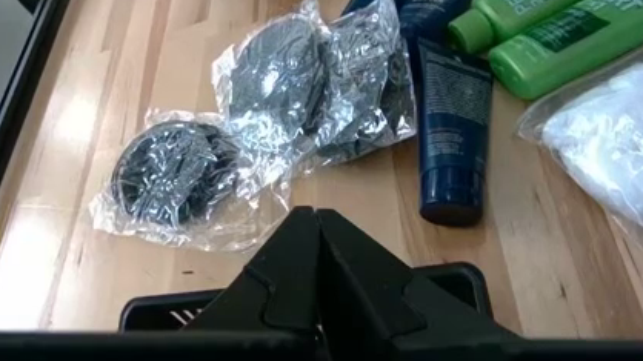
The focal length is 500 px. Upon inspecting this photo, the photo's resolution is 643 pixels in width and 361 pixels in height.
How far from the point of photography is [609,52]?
24.7 centimetres

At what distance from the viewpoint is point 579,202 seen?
234 millimetres

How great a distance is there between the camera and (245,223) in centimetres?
28.7

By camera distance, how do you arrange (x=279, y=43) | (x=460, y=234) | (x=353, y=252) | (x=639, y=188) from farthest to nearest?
(x=279, y=43) > (x=460, y=234) > (x=639, y=188) > (x=353, y=252)

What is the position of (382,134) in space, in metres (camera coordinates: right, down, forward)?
(0.030, -0.023, 0.255)

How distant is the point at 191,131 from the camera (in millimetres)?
321

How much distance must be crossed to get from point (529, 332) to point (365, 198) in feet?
0.320

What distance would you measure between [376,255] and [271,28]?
0.279m

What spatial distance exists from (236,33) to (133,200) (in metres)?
0.155

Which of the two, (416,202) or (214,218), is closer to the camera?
(416,202)

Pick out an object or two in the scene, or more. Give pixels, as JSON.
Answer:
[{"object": "silvery-clear packets", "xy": [266, 103]}]

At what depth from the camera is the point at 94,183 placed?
35.1 centimetres

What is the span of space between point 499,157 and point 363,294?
20.5 centimetres

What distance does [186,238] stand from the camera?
0.295m

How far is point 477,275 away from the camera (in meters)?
0.179

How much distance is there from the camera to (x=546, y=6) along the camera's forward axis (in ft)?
0.882

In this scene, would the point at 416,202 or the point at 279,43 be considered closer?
the point at 416,202

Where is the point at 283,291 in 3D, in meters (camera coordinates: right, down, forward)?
(-0.005, 0.015, 0.069)
